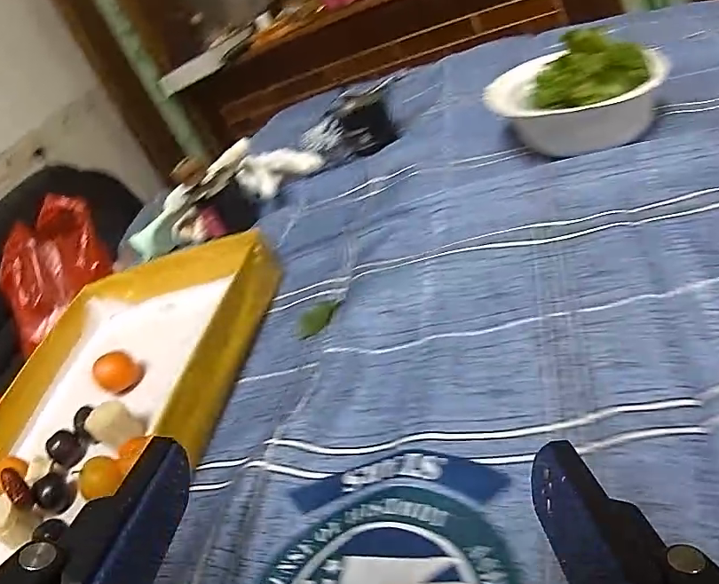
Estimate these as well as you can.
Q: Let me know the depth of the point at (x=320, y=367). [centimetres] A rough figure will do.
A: 32 centimetres
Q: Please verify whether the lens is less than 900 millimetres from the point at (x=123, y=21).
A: no
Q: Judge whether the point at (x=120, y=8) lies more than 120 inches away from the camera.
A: no
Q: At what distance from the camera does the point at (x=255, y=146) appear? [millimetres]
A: 777 millimetres
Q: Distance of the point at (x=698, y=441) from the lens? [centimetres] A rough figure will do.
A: 18 centimetres
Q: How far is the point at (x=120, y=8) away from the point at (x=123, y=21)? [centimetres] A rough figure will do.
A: 17 centimetres
